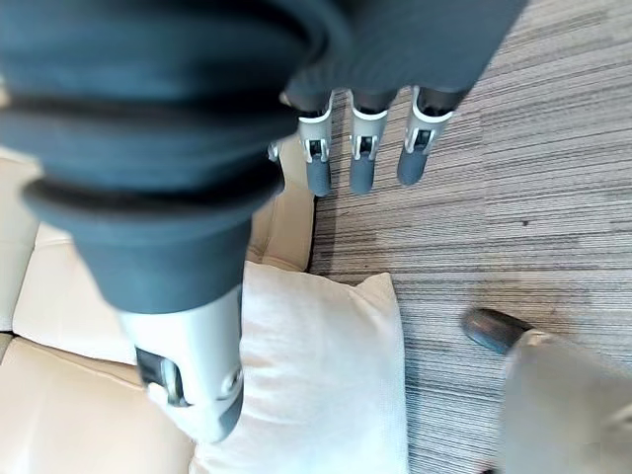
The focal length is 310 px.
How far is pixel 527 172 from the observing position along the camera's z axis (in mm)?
621

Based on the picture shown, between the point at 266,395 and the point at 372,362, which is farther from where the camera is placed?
the point at 372,362

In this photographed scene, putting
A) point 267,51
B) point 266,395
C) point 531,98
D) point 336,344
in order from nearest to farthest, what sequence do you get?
point 267,51 → point 266,395 → point 336,344 → point 531,98

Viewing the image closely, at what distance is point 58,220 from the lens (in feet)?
0.177

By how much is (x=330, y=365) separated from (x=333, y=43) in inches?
17.49

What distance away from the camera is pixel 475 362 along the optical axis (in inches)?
23.13

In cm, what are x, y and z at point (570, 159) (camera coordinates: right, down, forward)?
(51.2, -17.7, 59.1)

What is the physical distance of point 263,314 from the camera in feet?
1.411

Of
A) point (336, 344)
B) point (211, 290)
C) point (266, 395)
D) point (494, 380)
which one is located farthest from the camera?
point (494, 380)

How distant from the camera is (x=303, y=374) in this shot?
1.398ft

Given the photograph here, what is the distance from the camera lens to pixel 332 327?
0.475 meters

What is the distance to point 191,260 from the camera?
0.207ft

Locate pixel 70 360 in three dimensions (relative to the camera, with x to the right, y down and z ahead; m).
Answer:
(-0.395, 0.186, 0.544)

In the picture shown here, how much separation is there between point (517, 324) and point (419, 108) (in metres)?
0.579

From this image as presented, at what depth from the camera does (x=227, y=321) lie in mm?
80

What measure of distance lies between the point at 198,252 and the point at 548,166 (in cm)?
75.8

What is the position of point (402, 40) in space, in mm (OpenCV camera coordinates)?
(21, -44, 65)

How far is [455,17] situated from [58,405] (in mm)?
696

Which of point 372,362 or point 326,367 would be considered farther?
point 372,362

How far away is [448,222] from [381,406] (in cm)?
39.8

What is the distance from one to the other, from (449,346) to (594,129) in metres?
0.490

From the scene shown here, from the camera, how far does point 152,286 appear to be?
0.208 ft

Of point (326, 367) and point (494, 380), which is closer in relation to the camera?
point (326, 367)
